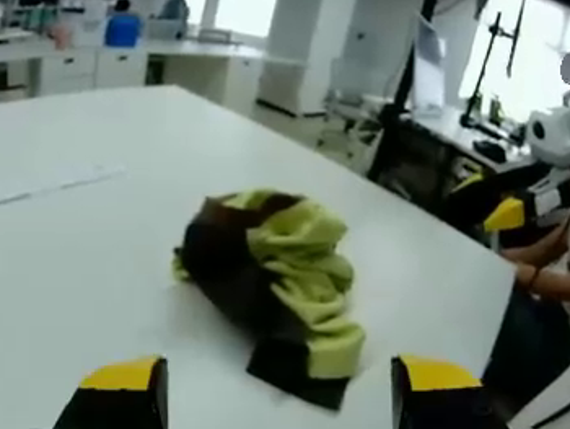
Give me the range from the camera to the spot at column 90, row 175. In mm, please. No need to be exact. Return JSON.
Answer: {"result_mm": 486}
Give me the range from the camera to the spot at column 178, row 415. In mm, please. No need to be exact. Return JSON.
Answer: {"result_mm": 222}
Give me the range from the camera to the spot at column 57, row 132. In mm, please. No need to be exact. Return JSON.
Answer: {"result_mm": 601}
